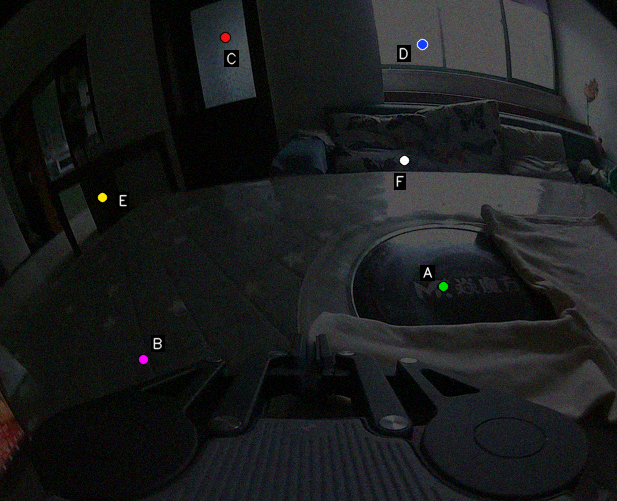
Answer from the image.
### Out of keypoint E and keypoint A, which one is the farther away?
Keypoint E lies farther out.

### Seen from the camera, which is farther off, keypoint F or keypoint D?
I'd go with keypoint D.

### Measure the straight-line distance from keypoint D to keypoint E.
The distance is about 11.1 ft.

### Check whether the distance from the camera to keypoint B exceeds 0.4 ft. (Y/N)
Y

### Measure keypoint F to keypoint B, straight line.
Looks like 5.2 ft.

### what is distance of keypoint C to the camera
It's roughly 5.6 ft from the lens.

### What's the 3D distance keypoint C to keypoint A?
Approximately 8.5 ft.

